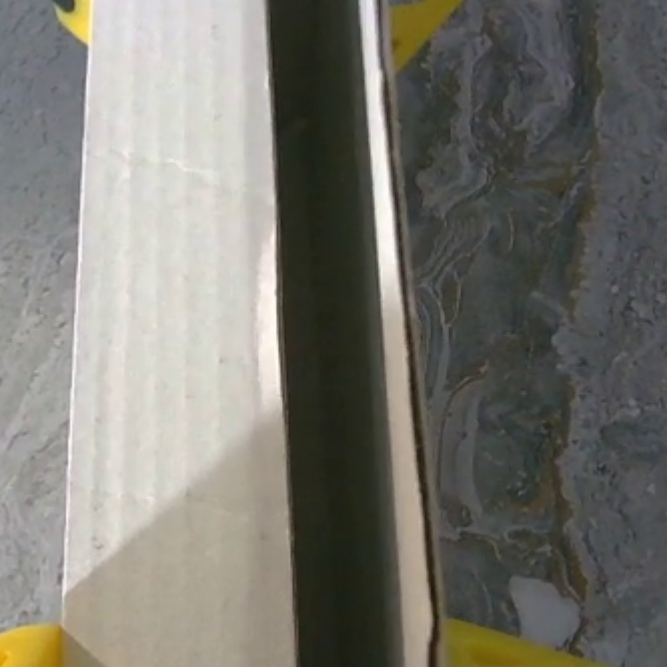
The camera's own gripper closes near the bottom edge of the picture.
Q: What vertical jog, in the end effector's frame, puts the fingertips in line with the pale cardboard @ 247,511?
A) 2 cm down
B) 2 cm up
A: B) 2 cm up
